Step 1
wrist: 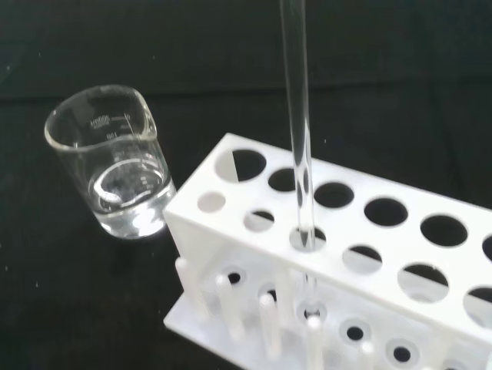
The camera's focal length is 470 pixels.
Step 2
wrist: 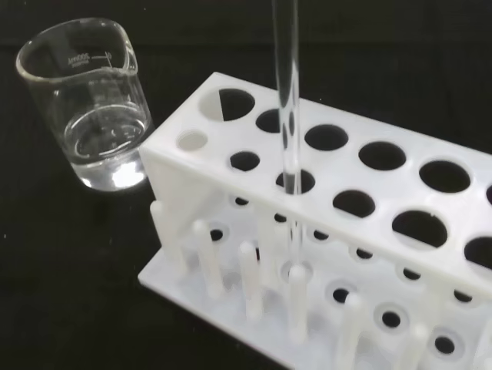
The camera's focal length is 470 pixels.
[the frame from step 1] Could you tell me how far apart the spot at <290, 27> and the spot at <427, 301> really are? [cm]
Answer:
Approximately 20.3 cm.
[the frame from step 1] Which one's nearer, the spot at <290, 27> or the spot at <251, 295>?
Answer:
The spot at <290, 27> is the nearer one.
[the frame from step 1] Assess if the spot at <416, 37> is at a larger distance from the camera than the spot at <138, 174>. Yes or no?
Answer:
yes
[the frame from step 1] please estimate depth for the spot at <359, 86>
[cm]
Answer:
Around 45.4 cm.
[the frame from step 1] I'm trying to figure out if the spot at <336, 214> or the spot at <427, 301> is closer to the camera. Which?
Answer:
The spot at <336, 214> is closest.
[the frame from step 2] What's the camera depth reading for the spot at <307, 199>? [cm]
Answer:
Somewhere near 20.7 cm.
